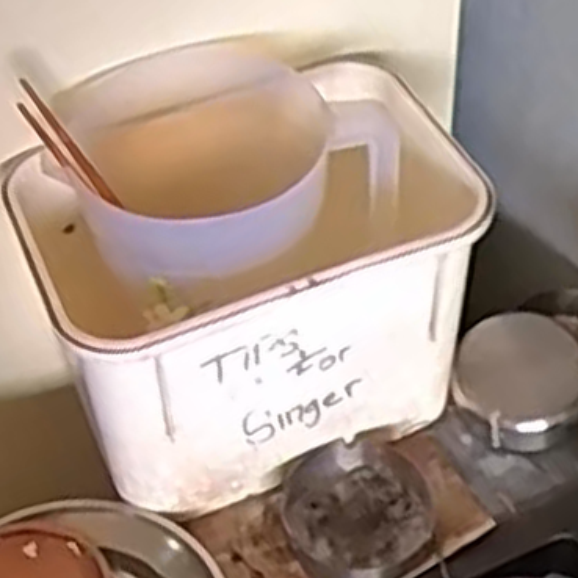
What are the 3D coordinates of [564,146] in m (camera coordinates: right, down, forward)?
(0.210, -0.109, 0.862)

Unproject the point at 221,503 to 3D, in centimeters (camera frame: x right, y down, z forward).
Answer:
(-4.7, 14.9, 77.4)

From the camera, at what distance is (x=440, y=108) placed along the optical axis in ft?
2.896

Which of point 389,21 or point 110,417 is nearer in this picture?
point 110,417

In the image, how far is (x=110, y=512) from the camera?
746mm

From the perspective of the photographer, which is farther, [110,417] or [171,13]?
[171,13]

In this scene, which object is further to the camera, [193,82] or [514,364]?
[514,364]

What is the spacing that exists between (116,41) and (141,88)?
16.3cm

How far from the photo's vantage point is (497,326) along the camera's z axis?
2.733 ft

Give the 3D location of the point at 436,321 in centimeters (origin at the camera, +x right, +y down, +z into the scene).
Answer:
(9.5, 2.1, 72.4)

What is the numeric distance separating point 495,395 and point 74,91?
1.221ft

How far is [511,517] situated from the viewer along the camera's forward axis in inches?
30.57

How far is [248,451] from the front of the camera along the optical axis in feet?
2.430

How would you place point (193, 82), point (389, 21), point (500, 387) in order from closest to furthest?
point (193, 82) → point (500, 387) → point (389, 21)

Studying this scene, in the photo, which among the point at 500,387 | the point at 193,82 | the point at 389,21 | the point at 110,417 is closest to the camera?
the point at 110,417

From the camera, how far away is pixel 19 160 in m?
0.725

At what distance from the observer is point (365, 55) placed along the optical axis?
0.803 m

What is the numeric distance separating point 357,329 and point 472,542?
174 mm

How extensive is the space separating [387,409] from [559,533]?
14.2 centimetres

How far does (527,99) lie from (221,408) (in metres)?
0.382

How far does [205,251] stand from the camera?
0.652 metres

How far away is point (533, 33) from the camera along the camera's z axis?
85.0 cm

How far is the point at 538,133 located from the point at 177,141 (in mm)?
304
